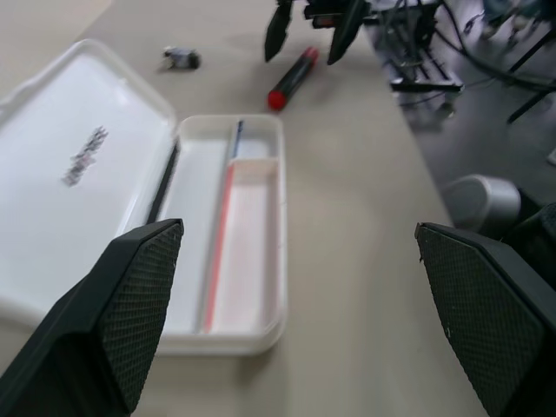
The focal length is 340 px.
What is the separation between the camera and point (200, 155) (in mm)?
284

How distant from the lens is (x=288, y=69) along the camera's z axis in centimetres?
40.7

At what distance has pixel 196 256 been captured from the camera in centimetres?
21.1

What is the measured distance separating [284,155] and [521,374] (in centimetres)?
24.5

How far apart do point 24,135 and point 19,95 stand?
0.091ft

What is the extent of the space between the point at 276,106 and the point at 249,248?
7.04 inches

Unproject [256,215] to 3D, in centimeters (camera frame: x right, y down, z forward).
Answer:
(-1.3, 0.4, 23.7)

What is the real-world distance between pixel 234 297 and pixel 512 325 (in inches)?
5.79

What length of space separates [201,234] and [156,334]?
147 millimetres

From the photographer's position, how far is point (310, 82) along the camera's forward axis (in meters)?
0.39

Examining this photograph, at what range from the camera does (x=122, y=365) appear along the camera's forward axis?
0.209ft

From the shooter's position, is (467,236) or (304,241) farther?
(304,241)

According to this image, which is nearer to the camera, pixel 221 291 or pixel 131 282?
pixel 131 282

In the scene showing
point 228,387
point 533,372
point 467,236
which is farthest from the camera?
point 228,387

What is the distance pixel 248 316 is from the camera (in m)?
0.18

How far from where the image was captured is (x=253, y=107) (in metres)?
0.35

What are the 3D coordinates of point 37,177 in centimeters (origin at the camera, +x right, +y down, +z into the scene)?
(-12.2, -1.7, 17.4)

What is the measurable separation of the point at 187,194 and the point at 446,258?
19.8cm

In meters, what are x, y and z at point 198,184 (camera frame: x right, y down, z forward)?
(-0.058, -0.019, 0.259)

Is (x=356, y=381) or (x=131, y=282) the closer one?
(x=131, y=282)

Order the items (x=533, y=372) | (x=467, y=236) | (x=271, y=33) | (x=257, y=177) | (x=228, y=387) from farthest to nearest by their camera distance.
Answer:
1. (x=271, y=33)
2. (x=257, y=177)
3. (x=228, y=387)
4. (x=467, y=236)
5. (x=533, y=372)

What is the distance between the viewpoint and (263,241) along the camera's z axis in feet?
0.73

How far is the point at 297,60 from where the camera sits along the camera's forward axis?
392mm
